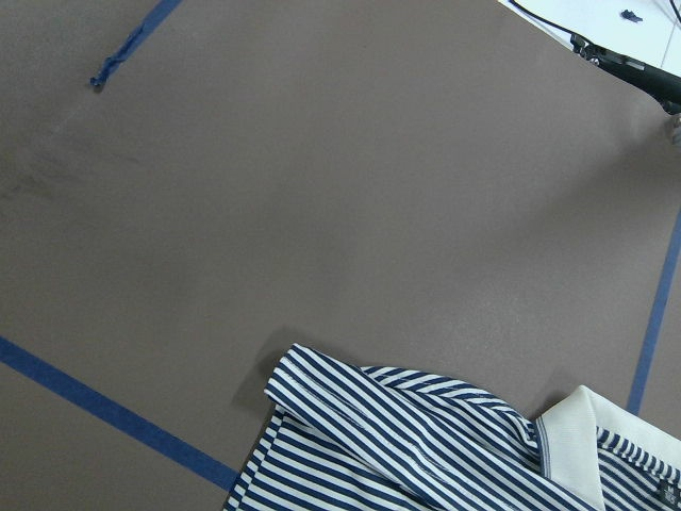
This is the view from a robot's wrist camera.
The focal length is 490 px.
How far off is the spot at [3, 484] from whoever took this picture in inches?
Estimated at 9.0 inches.
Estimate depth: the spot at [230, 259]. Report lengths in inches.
The spot at [230, 259] sits about 11.3 inches away.
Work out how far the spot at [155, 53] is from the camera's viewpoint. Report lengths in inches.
The depth is 12.3 inches.
